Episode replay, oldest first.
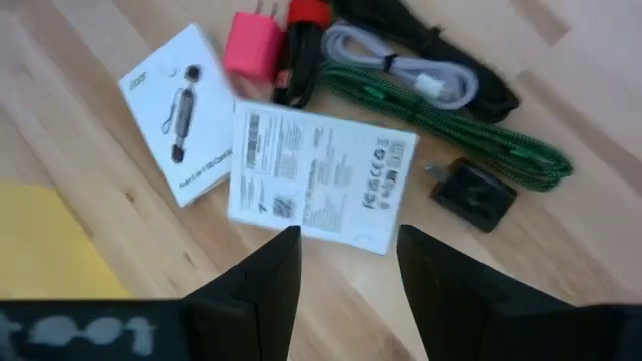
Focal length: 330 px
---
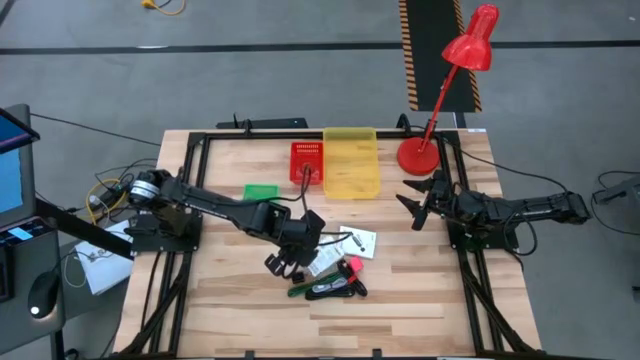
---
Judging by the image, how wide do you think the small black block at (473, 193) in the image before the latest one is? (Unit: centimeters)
Roughly 3.9 centimeters.
